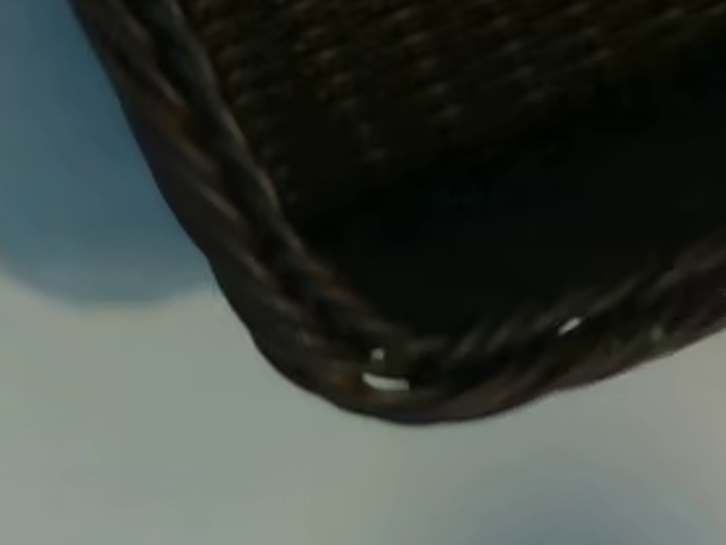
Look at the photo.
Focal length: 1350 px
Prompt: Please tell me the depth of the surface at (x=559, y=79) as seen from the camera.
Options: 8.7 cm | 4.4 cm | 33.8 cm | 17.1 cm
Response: 33.8 cm

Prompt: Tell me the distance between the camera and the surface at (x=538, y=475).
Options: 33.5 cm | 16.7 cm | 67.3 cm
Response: 33.5 cm

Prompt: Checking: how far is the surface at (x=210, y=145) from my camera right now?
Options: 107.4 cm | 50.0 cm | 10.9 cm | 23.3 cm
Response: 23.3 cm

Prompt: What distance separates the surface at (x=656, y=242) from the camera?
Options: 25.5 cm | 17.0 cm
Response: 25.5 cm

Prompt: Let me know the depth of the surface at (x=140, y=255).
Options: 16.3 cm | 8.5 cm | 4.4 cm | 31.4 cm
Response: 31.4 cm

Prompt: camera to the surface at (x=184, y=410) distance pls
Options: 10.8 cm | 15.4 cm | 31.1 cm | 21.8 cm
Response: 31.1 cm

